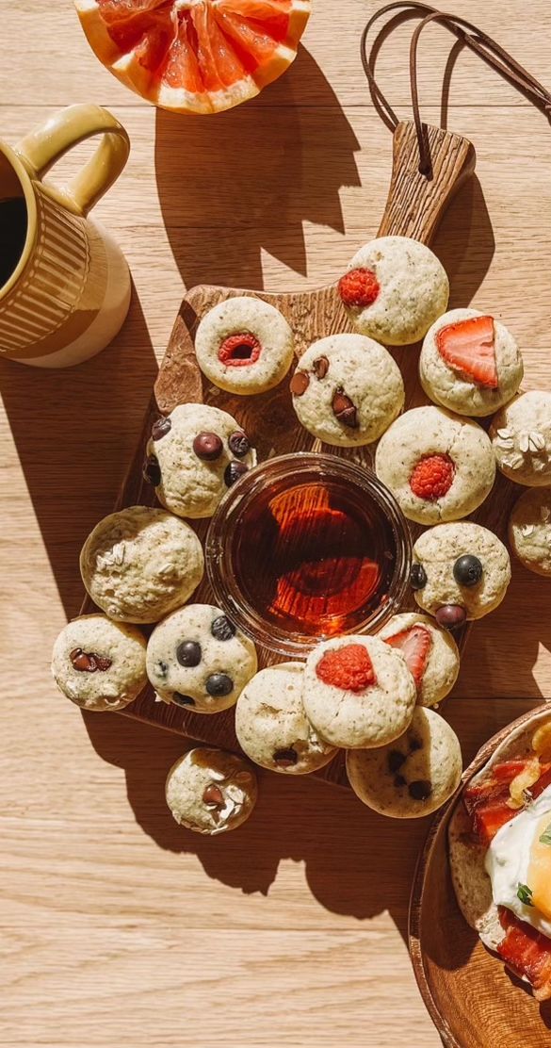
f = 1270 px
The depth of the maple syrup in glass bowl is 54cm.
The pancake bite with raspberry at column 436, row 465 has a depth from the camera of 51cm.
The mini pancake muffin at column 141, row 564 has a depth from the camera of 51cm.
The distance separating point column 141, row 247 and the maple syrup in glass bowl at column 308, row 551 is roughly 16cm.
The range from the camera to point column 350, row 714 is 48cm.
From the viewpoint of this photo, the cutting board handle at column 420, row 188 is 54cm away.
